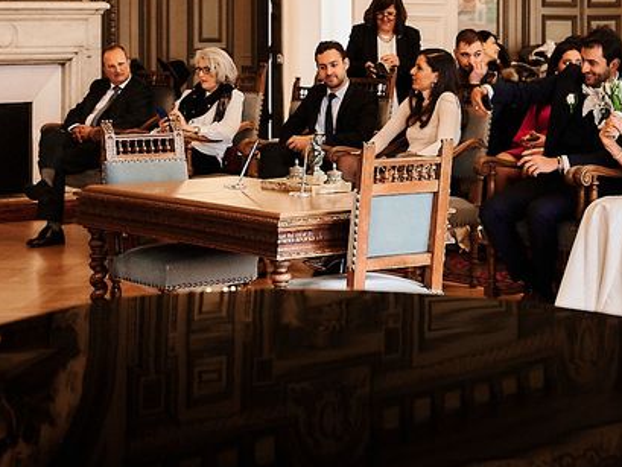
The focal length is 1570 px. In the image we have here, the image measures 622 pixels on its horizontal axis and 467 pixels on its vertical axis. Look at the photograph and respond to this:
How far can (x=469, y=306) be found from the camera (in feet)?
9.65

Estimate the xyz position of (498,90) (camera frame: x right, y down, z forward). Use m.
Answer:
(0.92, -0.70, 7.72)

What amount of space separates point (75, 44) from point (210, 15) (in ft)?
4.34

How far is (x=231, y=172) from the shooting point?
9.29m

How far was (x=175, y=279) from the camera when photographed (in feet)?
20.1

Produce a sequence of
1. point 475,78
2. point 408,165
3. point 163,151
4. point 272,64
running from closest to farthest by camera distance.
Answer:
1. point 408,165
2. point 163,151
3. point 475,78
4. point 272,64

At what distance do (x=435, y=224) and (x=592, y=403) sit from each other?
3.42 meters

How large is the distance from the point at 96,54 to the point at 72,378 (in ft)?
32.9

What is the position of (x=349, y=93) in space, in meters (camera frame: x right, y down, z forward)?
(0.20, -0.74, 8.34)

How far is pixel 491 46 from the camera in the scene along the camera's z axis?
11.0m

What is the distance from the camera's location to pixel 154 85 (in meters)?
10.7

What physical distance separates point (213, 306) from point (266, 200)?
10.1 ft

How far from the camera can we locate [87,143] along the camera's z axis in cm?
960

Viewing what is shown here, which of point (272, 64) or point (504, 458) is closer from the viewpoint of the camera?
point (504, 458)

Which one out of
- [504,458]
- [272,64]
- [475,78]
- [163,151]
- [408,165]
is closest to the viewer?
[504,458]

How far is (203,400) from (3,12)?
9.73 m

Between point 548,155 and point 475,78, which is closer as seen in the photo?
point 548,155

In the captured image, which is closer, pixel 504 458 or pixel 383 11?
pixel 504 458

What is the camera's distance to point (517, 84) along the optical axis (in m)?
7.80

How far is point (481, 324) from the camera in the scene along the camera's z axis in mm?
2758

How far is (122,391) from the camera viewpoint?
2.21m

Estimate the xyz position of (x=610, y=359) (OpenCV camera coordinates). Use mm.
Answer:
(474, 200, 2481)

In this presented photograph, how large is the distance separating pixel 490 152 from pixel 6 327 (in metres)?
5.52
